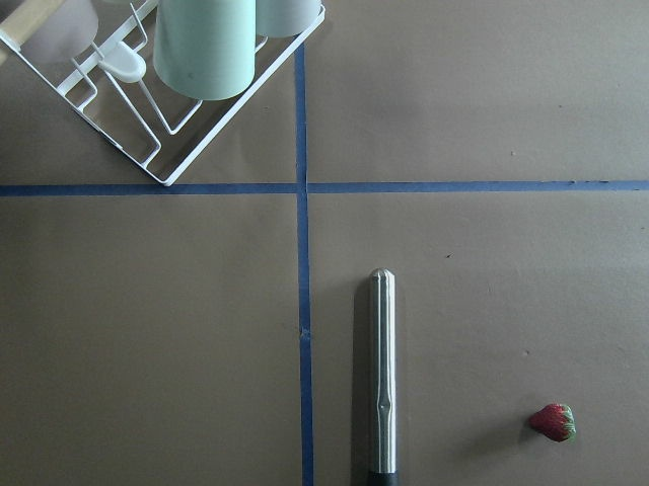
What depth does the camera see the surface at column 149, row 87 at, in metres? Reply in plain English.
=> About 0.435 m.
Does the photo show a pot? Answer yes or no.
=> no
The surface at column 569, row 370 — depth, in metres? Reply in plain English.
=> 0.437 m.
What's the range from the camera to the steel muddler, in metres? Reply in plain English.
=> Roughly 0.409 m.
